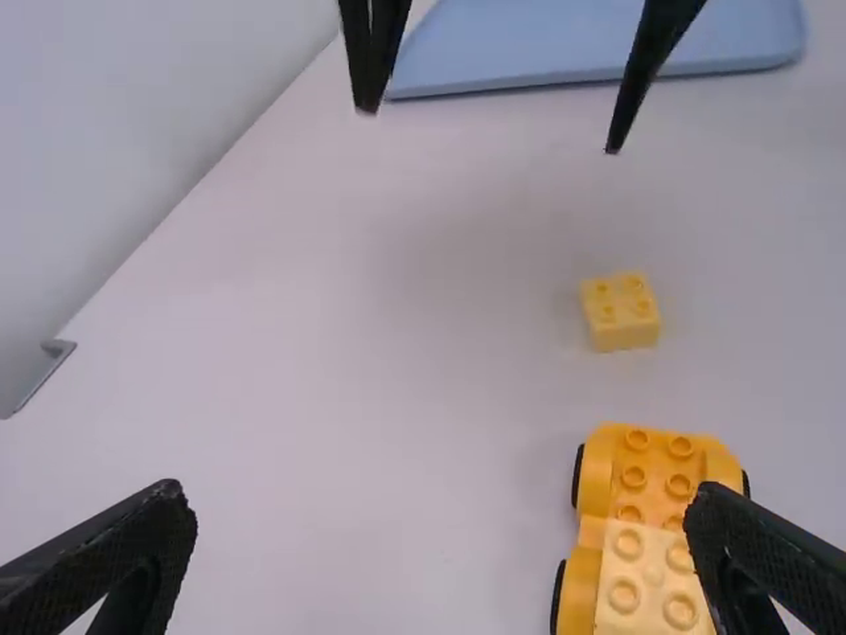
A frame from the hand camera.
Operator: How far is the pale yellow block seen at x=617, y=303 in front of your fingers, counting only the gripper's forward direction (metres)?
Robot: 0.170
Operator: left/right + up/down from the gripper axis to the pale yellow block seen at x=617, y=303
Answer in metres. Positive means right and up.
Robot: [+0.093, -0.034]
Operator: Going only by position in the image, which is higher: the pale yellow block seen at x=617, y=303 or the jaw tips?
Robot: the pale yellow block seen at x=617, y=303
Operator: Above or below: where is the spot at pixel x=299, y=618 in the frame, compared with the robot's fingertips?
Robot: below
